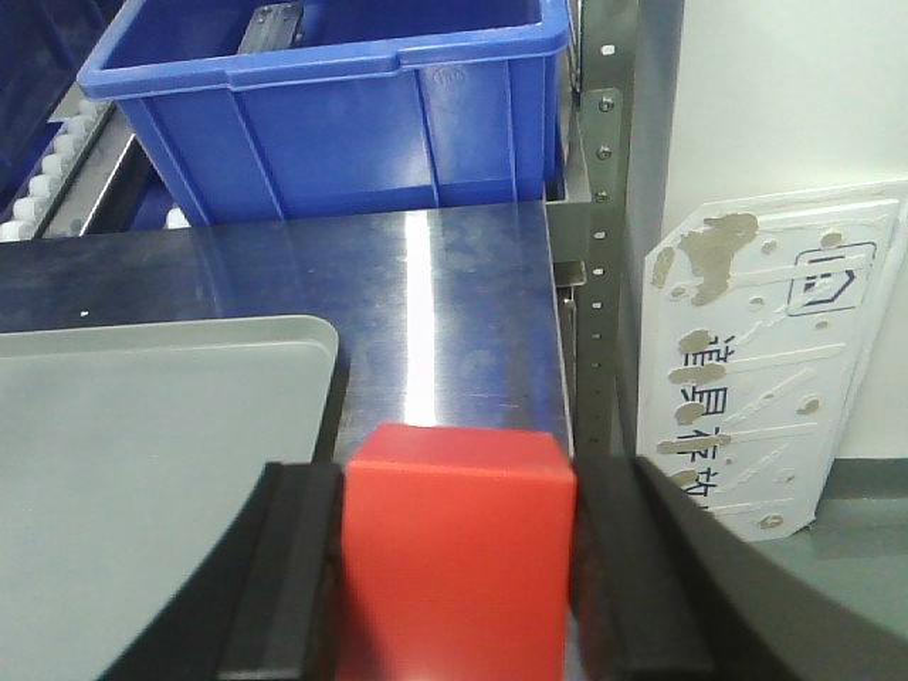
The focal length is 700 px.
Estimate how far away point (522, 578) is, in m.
0.101
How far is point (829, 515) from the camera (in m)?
1.229
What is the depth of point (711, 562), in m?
0.083
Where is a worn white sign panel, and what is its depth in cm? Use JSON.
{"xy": [766, 383], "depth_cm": 98.2}
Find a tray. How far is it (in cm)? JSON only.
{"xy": [142, 454], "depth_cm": 41.1}
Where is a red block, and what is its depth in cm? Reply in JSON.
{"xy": [457, 568], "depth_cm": 10.1}
